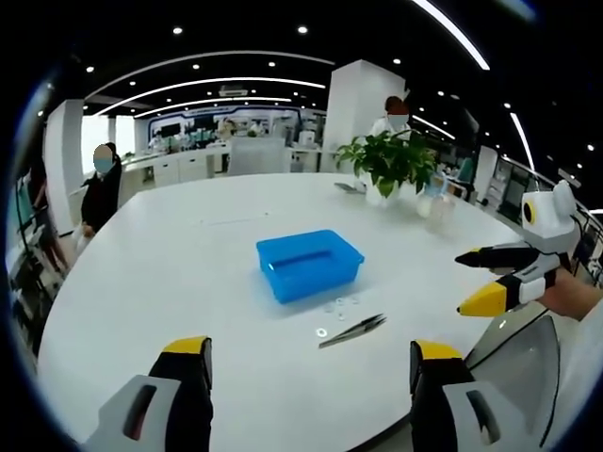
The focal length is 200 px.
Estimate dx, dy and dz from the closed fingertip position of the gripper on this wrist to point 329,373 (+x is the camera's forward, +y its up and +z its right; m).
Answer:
(0.101, -0.108, 0.018)

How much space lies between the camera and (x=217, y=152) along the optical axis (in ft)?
7.34

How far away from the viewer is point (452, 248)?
21.26 inches

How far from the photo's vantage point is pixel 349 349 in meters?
0.25

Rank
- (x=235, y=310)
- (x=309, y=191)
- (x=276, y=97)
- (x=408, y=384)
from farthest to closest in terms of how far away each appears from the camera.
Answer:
(x=276, y=97) > (x=309, y=191) > (x=235, y=310) > (x=408, y=384)

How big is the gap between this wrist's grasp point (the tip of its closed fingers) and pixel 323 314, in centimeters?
19.5

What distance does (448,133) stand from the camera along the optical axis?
365.3 cm

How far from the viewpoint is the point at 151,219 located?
50.8 centimetres

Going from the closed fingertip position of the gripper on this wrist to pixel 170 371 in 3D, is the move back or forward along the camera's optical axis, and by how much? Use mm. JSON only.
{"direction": "back", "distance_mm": 59}

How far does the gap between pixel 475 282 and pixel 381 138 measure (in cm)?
58.3

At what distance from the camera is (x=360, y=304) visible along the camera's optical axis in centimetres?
32.6

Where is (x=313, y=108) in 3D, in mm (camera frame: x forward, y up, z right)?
(4546, 3713, 8)

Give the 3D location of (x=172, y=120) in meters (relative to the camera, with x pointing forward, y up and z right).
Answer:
(3.470, 3.252, -3.673)

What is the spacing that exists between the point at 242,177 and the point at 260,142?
2.497 ft

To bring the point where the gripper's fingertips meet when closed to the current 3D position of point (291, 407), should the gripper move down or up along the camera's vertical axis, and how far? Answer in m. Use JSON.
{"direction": "down", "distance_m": 0.131}

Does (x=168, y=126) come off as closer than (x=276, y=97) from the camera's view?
Yes

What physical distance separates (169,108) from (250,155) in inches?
187.58

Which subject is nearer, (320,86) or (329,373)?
(329,373)

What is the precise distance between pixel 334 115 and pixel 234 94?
10.239ft

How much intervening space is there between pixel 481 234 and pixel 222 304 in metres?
1.04

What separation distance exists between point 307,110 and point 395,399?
5.84 meters

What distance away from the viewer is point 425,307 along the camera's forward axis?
0.32 metres

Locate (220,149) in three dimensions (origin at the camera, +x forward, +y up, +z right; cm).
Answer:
(225.8, 128.0, -124.2)

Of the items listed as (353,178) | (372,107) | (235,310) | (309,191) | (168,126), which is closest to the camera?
(235,310)

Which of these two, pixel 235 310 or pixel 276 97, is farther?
pixel 276 97

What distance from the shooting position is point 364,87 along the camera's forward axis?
2318 mm

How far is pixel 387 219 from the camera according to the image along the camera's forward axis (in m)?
0.67
